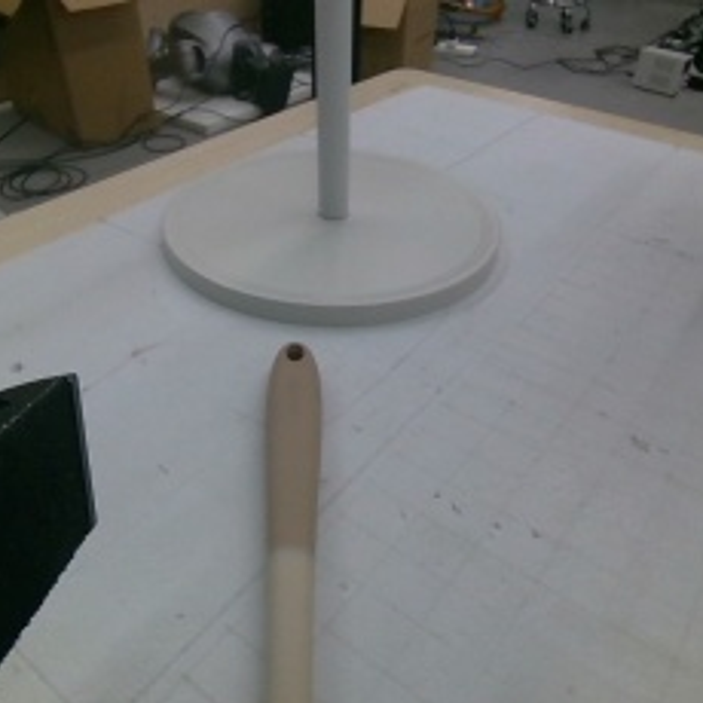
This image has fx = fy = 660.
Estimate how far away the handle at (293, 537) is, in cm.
21.6
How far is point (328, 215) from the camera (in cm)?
41.1
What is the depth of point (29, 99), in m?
2.19
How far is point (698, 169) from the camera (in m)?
0.53
